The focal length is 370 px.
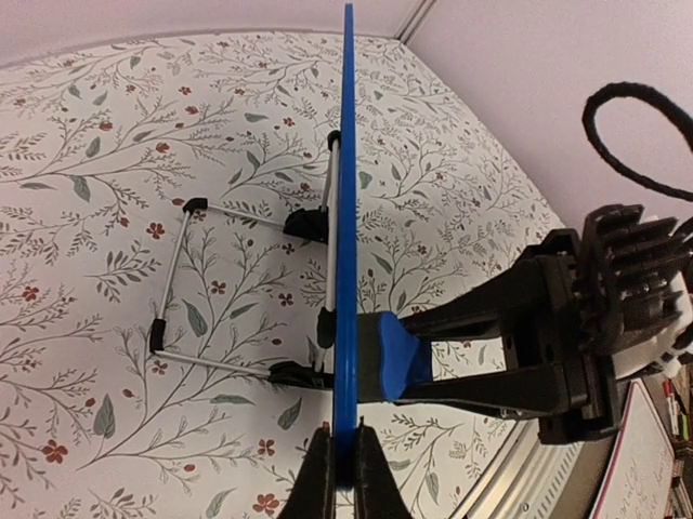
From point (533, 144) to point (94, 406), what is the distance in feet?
2.874

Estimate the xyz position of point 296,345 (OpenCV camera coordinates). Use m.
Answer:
(-0.041, 0.079, 0.312)

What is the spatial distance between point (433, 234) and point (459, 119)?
361 millimetres

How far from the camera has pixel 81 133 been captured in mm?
310

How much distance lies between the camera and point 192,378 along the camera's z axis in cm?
25.9

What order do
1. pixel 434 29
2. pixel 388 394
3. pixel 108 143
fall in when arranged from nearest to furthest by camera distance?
pixel 388 394 < pixel 108 143 < pixel 434 29

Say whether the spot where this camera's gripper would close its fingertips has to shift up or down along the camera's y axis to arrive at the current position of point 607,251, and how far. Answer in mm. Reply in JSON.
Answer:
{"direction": "up", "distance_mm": 53}

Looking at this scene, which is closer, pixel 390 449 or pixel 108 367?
pixel 108 367

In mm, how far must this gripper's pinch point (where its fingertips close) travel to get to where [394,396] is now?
51

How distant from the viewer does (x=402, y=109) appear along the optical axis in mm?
606

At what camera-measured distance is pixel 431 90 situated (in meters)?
0.714

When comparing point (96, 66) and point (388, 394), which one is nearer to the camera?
point (388, 394)

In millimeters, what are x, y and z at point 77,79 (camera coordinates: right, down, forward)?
(-328, -217, 338)

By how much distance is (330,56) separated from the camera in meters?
0.602

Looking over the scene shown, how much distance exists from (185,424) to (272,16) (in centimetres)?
65.4

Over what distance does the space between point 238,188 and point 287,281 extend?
11.2cm

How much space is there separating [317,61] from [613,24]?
59.8 centimetres

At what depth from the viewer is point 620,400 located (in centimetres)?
49.9

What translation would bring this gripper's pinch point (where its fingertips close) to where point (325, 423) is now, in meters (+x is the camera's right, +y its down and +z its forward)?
(-0.015, 0.089, 0.192)

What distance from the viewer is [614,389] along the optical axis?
12.1 centimetres

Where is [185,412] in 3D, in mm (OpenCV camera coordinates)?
(-118, 119, 243)

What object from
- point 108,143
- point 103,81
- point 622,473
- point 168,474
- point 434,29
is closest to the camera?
point 168,474

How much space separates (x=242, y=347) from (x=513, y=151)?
0.746 meters

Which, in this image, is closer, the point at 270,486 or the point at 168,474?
the point at 168,474

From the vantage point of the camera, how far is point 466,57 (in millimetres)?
766

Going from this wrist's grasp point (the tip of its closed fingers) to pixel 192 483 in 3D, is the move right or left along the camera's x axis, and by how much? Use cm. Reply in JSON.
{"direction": "left", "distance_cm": 11.0}

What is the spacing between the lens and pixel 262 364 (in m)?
0.291
